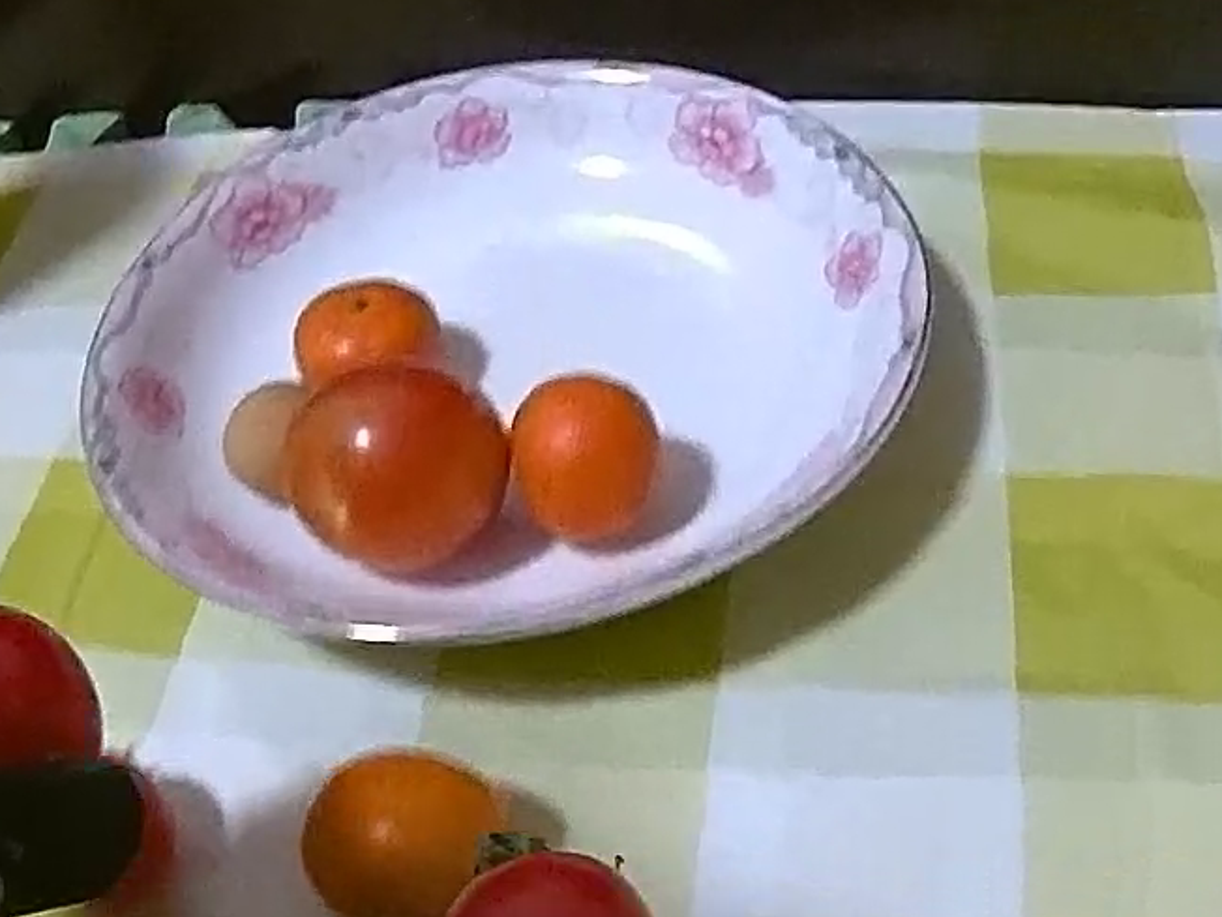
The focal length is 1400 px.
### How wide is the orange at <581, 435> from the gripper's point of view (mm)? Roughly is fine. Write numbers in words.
twenty-eight millimetres

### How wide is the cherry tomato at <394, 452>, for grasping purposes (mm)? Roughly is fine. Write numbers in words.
forty-one millimetres

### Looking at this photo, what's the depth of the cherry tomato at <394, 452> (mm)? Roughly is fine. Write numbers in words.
two hundred fifty-six millimetres

